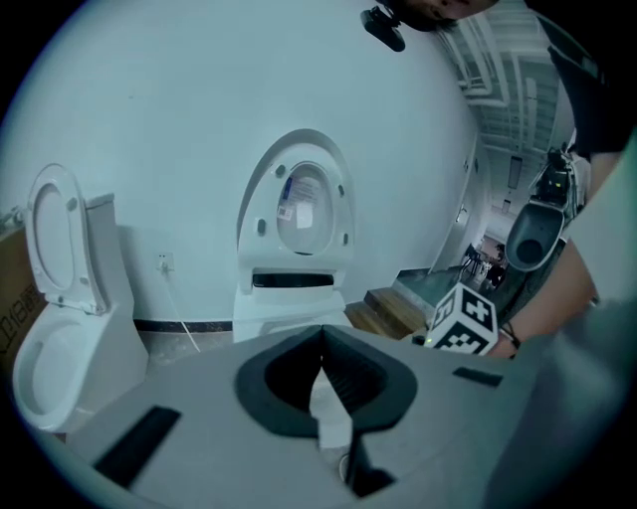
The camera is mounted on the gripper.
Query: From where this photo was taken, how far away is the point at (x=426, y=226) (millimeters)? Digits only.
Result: 1193
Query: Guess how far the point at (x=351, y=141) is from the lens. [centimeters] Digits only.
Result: 57
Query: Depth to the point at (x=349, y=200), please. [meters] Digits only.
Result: 0.54
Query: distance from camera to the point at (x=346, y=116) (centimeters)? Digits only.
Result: 51
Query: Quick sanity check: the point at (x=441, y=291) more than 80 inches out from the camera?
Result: no
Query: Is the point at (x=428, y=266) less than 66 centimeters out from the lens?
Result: no
